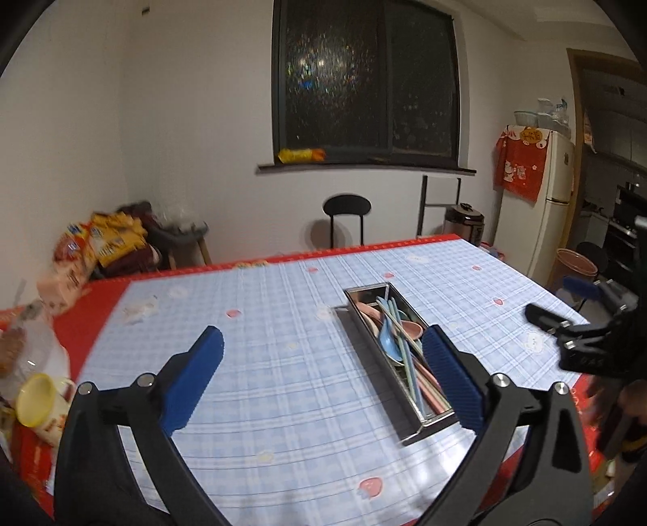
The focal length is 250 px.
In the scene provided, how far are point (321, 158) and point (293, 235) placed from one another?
458 mm

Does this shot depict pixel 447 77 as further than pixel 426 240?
Yes

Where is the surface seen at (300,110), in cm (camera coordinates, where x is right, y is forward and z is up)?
(-13.3, 123.3, 84.6)

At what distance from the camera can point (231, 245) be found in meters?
1.32

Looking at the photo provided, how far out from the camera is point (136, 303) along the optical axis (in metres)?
0.45

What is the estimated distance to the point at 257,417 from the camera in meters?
0.26

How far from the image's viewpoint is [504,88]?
1280mm

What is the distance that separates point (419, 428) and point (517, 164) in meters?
1.99

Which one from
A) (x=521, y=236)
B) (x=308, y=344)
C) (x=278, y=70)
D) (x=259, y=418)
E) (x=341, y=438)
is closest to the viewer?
(x=341, y=438)

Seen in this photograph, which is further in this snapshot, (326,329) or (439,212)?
(439,212)

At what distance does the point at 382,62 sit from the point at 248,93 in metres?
0.90

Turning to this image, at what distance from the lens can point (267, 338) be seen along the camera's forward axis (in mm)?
390

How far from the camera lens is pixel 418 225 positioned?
1638 mm

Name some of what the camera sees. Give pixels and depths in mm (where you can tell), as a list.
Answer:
- black chair (347,208): 1241 mm
- pink spoon (411,329): 358 mm
- blue spoon (388,337): 356 mm
- steel tray (430,430): 229 mm
- mug (37,401)
- fridge (554,202)

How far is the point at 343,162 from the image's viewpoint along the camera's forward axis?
1.31 m

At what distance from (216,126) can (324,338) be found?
46.51 inches

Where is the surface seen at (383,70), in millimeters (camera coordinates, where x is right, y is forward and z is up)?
(386, 1240, 1224)

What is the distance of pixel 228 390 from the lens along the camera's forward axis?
11.41 inches
